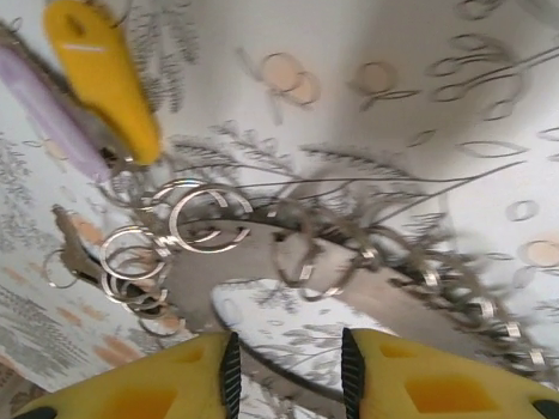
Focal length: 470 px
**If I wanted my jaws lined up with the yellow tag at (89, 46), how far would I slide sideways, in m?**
left 0.05

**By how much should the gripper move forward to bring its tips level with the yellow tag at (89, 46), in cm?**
4

